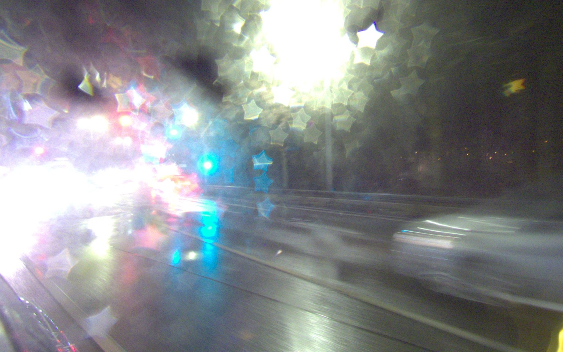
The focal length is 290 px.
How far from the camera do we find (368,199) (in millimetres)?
11883

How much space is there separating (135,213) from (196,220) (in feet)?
14.3

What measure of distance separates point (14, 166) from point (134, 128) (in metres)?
58.6

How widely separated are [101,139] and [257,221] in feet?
26.0

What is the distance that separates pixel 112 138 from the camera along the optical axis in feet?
41.3

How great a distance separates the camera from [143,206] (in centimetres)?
1654

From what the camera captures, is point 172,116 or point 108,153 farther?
point 172,116

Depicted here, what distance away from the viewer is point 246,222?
9.93 meters

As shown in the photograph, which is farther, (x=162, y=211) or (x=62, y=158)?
(x=62, y=158)

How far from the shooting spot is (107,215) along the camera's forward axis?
12.2 meters

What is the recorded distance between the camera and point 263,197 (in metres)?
17.8

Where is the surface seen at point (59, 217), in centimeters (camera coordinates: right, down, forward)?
(-855, 162, 1149)

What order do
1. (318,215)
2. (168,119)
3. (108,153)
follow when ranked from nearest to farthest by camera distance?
(318,215) → (108,153) → (168,119)

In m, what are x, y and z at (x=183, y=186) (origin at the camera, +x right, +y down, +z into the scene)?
(-7.89, 0.95, 24.70)

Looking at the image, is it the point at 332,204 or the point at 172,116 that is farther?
the point at 172,116

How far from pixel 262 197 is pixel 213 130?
11392 millimetres

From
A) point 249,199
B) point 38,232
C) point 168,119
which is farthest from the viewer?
point 168,119

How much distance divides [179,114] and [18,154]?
6707 centimetres

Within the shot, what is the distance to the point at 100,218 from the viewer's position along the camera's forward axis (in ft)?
39.7

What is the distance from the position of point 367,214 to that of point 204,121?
1922cm

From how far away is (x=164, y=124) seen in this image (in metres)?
25.5

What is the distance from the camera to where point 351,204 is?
12.8m

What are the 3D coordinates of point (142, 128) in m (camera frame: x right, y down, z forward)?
(-11.28, -3.77, 24.45)
